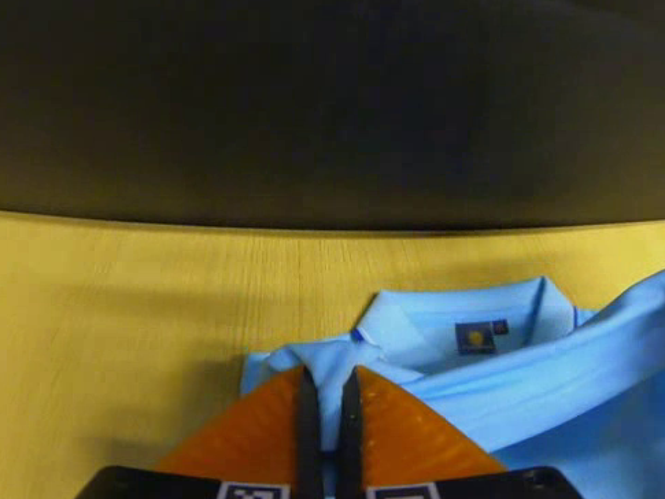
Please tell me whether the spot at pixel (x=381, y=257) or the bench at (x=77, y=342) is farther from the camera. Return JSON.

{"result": "spot at pixel (x=381, y=257)"}

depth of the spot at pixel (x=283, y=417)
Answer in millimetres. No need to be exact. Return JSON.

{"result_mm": 111}

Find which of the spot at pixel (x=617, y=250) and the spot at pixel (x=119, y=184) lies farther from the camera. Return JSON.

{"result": "spot at pixel (x=617, y=250)"}

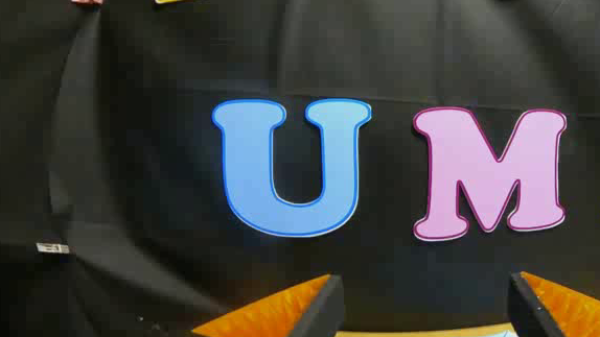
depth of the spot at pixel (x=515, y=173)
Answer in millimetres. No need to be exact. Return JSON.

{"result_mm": 593}

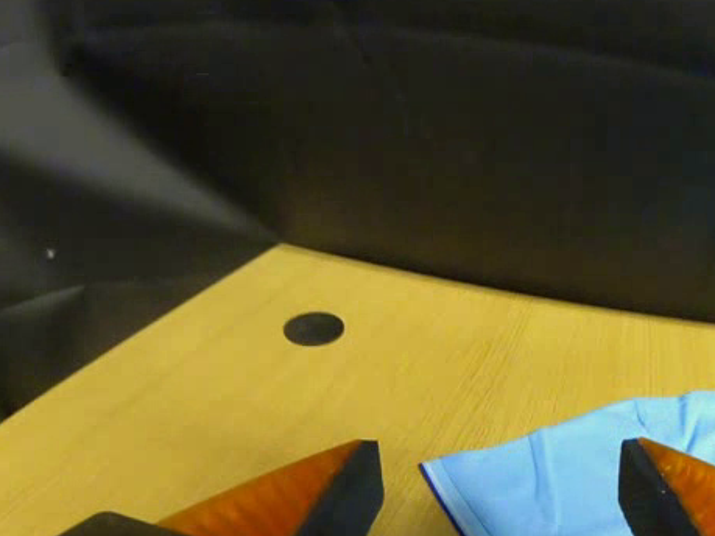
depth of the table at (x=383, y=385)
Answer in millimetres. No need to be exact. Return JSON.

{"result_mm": 357}

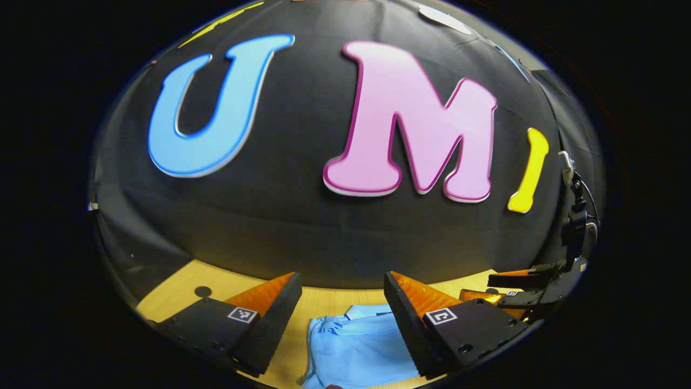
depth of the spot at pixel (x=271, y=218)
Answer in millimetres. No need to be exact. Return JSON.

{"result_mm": 265}

